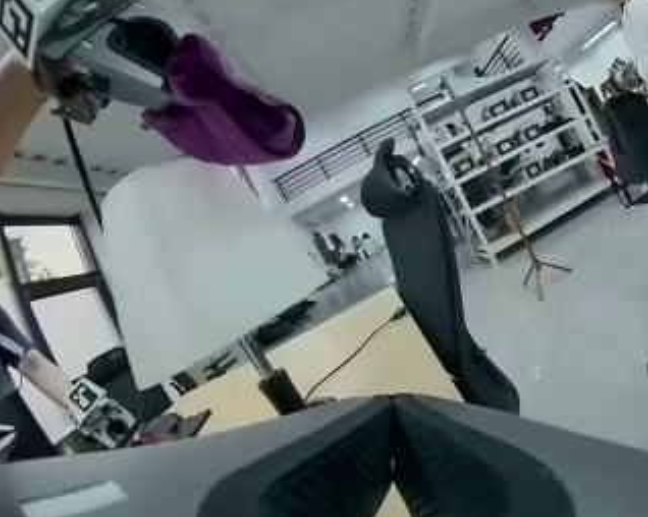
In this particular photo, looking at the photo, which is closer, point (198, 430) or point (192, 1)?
point (198, 430)

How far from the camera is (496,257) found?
3020mm

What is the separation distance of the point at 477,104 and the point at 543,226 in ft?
5.404

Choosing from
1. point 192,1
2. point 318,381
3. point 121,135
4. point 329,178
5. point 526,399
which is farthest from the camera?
point 329,178

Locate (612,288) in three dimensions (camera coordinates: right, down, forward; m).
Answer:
(1.670, 0.196, 1.320)

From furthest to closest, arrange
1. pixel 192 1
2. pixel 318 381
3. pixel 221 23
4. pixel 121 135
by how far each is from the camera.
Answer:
pixel 121 135 → pixel 221 23 → pixel 192 1 → pixel 318 381

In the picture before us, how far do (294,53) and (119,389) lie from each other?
3152 mm

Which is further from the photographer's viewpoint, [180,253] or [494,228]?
[494,228]

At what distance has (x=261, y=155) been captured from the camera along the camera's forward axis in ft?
0.847

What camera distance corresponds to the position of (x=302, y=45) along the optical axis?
268.9 cm

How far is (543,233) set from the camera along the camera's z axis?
295.3 cm

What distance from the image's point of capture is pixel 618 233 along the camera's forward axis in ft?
5.888

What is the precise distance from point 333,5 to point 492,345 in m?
2.991

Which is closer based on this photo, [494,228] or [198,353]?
[198,353]

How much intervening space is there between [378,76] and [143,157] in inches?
115.15

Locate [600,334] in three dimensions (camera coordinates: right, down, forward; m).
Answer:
(1.306, 0.394, 1.098)

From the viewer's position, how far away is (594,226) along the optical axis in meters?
2.182

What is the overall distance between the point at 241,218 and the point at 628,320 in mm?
1722

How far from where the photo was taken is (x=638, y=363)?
80.0 centimetres

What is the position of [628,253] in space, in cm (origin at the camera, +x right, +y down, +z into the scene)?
(204.7, -1.7, 146.9)

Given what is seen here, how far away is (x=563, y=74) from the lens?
8.681 feet

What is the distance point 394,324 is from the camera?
685mm

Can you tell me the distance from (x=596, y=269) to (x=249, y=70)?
3.406m
